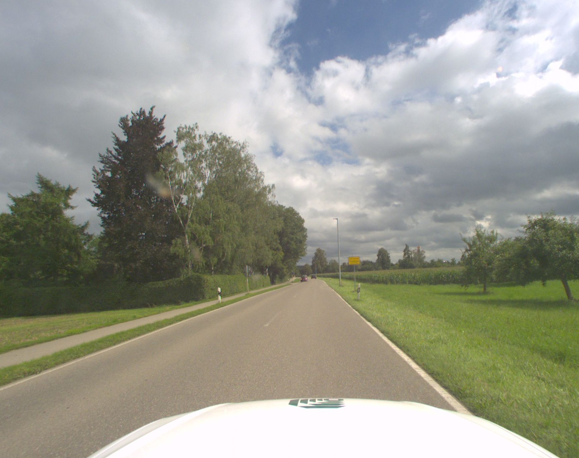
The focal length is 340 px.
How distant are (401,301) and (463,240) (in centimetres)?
1239

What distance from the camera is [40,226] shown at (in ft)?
127

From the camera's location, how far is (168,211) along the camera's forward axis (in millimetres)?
38064

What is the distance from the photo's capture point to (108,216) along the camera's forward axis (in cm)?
3873

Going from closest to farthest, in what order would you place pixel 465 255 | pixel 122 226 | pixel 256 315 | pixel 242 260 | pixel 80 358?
pixel 80 358 → pixel 256 315 → pixel 465 255 → pixel 122 226 → pixel 242 260

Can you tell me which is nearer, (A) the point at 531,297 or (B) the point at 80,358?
(B) the point at 80,358

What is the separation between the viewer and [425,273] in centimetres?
4278

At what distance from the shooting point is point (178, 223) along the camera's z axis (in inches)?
1426

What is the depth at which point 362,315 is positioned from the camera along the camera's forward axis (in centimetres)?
1159

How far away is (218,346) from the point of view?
7.14m

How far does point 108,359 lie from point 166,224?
31687 mm

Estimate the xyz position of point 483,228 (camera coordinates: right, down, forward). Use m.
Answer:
(15.77, -0.03, 26.38)

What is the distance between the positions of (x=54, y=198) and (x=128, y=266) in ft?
40.1

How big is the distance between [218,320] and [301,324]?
3.35 m

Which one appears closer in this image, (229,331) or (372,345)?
(372,345)

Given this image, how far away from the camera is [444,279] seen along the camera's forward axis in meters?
41.7

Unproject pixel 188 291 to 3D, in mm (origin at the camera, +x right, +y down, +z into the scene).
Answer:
(-9387, 5824, 31487)

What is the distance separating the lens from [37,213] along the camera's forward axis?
4054 cm

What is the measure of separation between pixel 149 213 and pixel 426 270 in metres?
37.3

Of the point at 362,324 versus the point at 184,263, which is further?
the point at 184,263

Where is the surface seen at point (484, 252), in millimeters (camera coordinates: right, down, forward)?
(15361, 1829, 25357)

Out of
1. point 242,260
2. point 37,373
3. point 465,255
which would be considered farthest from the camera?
point 242,260

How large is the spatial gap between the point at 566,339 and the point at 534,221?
14.5 metres
